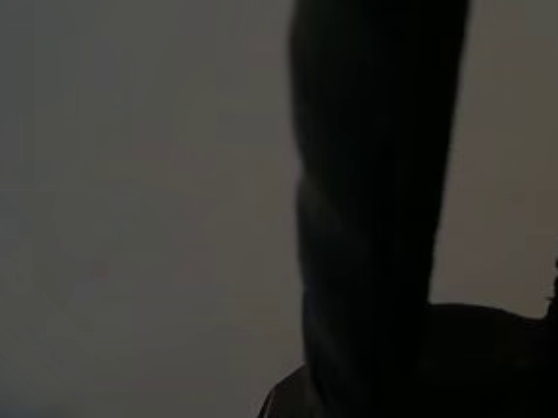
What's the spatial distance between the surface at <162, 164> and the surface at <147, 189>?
0.5 in
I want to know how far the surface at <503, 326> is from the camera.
2.7 in
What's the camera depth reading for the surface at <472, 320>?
2.7 in
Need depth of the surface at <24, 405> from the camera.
13.1 in
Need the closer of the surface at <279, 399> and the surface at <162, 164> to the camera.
the surface at <279, 399>
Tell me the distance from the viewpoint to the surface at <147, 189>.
11.2 in
